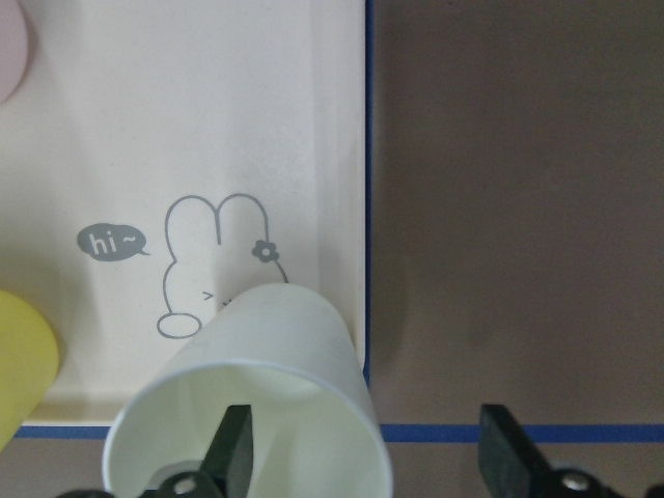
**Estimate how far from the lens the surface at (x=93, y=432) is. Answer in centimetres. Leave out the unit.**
22.5

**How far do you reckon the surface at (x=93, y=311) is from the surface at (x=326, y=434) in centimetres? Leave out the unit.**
11.1

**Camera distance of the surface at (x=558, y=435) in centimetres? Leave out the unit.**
22.0

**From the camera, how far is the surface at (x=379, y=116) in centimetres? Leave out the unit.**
18.1

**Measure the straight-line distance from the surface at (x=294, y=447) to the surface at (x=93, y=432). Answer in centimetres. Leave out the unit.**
10.7

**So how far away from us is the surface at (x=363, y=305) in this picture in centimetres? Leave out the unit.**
19.6

